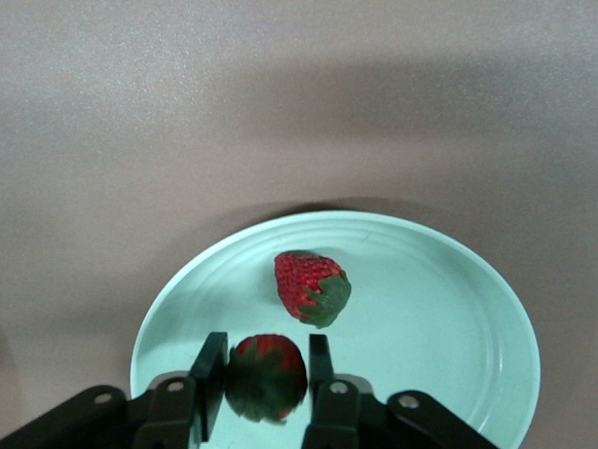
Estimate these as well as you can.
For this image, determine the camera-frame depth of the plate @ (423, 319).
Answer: 0.206 metres
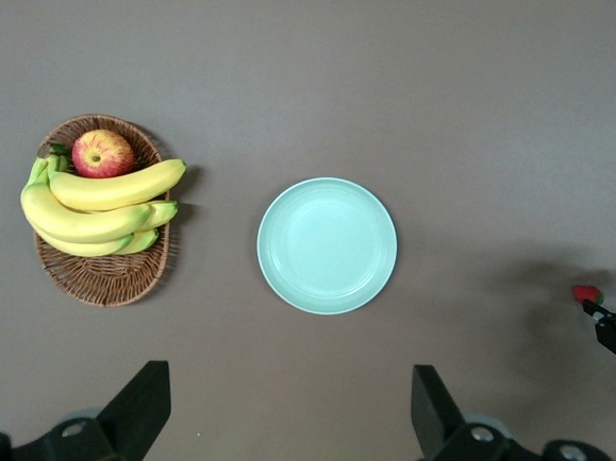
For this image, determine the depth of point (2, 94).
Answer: 0.622 metres
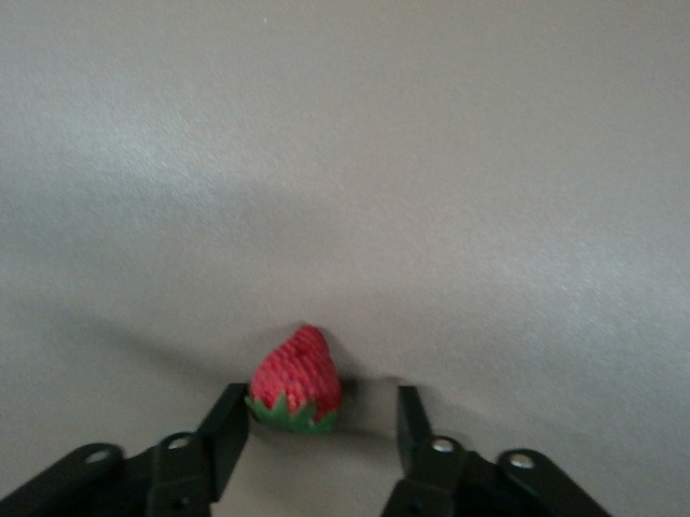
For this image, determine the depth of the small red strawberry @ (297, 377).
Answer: 0.132 metres
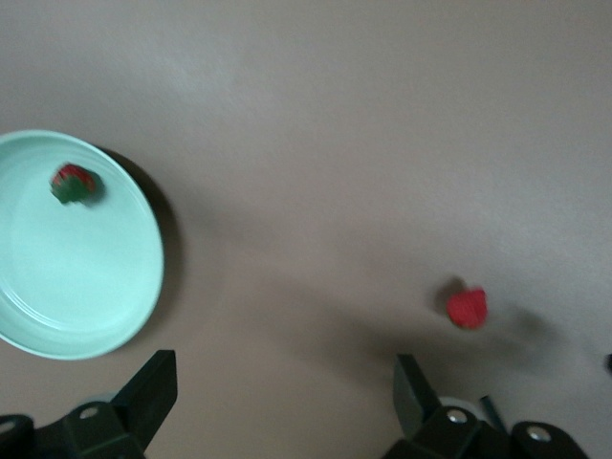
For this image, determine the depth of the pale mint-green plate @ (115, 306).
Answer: 0.337 metres
